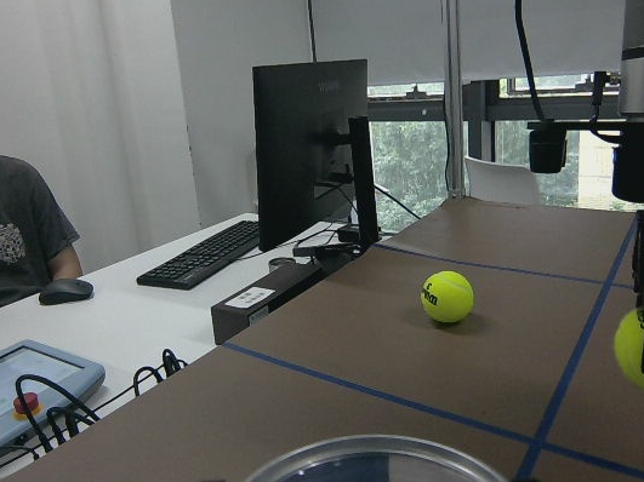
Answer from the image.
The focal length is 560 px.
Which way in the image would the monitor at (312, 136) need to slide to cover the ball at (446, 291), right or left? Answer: right
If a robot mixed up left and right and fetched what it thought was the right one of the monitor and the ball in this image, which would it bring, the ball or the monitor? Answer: the monitor
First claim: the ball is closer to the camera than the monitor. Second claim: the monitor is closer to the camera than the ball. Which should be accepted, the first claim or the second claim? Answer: the first claim
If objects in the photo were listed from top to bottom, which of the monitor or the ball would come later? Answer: the ball
